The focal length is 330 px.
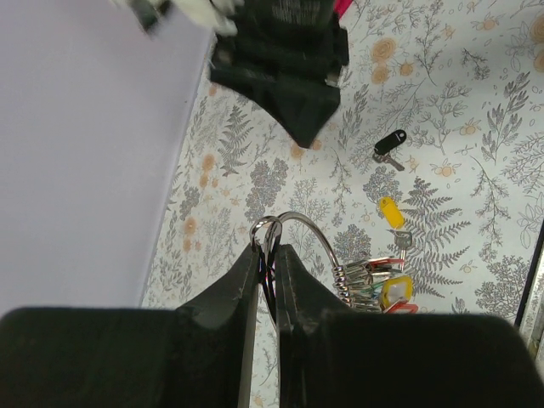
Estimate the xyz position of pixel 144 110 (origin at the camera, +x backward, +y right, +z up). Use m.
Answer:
(-0.751, -0.295, 0.223)

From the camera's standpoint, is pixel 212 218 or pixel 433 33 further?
pixel 212 218

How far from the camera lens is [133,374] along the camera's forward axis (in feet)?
0.10

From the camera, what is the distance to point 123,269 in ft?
2.59

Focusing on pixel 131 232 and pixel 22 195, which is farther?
pixel 131 232

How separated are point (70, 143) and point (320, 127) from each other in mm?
578

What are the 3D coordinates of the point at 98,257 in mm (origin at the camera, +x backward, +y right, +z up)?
(-739, -396, -109)

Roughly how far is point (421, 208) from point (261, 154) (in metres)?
0.31

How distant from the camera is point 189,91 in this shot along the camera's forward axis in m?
0.82

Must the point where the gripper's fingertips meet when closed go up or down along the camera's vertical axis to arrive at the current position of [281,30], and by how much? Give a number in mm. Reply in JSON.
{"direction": "up", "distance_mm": 139}

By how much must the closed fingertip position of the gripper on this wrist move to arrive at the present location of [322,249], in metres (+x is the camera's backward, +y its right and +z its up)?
(-0.370, 0.079, -0.045)

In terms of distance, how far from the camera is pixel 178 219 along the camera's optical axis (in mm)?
766

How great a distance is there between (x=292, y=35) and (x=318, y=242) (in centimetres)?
35.2

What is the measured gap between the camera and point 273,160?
0.61m

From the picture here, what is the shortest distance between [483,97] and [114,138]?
2.233 ft

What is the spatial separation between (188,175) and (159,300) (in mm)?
298

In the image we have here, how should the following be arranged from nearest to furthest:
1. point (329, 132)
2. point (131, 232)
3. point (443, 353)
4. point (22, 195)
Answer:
point (443, 353), point (329, 132), point (22, 195), point (131, 232)

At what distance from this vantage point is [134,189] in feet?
2.53

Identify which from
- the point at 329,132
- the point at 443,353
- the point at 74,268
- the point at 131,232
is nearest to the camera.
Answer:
the point at 443,353

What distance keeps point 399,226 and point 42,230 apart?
65.9 cm

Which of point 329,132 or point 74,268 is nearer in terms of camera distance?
point 329,132

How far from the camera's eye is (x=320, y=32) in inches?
9.00

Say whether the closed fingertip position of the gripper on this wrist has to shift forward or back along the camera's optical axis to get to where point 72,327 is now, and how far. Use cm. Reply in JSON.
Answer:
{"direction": "back", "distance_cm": 11.7}

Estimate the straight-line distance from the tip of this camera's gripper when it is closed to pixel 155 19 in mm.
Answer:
190

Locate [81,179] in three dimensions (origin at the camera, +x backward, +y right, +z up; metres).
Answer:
(-0.680, -0.400, 0.060)

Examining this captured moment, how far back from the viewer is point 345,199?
1.664 ft

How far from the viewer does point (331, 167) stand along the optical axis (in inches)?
20.91
